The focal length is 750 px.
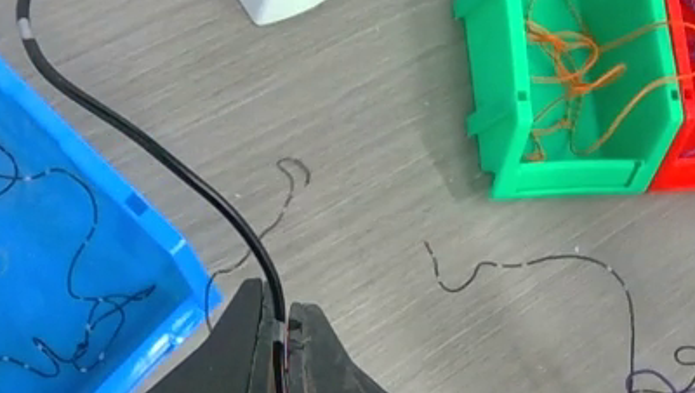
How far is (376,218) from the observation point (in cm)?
52.0

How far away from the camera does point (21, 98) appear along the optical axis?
35.9 cm

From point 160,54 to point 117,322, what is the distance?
0.179 m

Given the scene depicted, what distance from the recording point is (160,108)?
1.611 feet

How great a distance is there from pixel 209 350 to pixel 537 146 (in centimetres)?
48.6

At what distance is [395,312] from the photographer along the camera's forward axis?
1.676 feet

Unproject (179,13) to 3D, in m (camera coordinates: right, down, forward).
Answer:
(-0.115, -0.125, 0.508)

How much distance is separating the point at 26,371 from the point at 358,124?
0.885ft

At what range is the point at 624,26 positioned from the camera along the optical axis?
545 mm

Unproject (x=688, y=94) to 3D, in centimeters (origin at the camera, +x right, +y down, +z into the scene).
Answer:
(22.7, -6.8, 51.8)

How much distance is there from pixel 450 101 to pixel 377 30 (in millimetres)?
74

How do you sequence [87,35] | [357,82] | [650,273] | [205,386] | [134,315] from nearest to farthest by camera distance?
1. [205,386]
2. [134,315]
3. [87,35]
4. [357,82]
5. [650,273]

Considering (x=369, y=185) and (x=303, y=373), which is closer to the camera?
(x=303, y=373)

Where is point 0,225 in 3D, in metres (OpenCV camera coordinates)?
(-0.213, 0.018, 0.445)

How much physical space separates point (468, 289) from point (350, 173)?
11.6cm

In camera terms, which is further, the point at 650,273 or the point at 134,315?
the point at 650,273

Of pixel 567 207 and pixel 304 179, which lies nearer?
pixel 304 179

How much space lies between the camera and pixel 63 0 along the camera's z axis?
0.486 meters

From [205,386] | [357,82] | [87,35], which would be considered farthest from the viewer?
[357,82]

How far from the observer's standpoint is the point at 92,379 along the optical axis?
17.41 inches

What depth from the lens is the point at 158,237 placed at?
36.8 cm

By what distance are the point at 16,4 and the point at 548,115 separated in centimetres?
38.1

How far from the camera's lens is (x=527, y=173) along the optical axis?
1.668 ft
